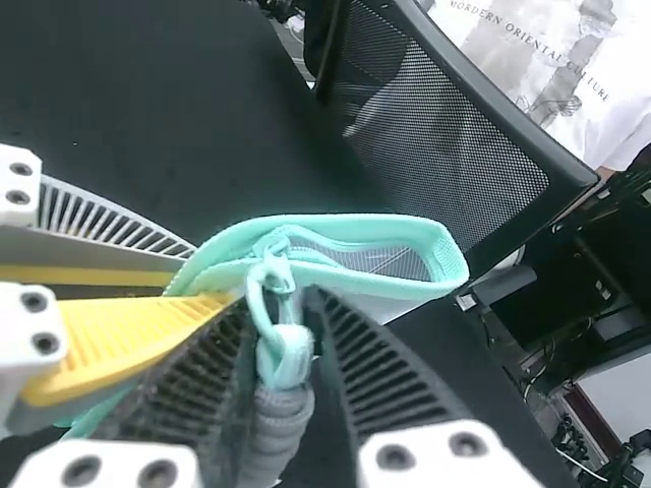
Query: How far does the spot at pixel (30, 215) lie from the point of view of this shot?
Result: 12.4cm or so.
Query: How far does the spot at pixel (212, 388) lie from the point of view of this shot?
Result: 9.2cm or so.
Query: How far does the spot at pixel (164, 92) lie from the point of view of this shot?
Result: 49.7cm or so.
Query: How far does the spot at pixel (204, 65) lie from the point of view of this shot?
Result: 56.0cm or so.
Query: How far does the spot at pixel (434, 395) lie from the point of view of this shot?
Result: 9.2cm or so.
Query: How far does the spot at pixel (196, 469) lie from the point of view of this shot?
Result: 7.3cm or so.
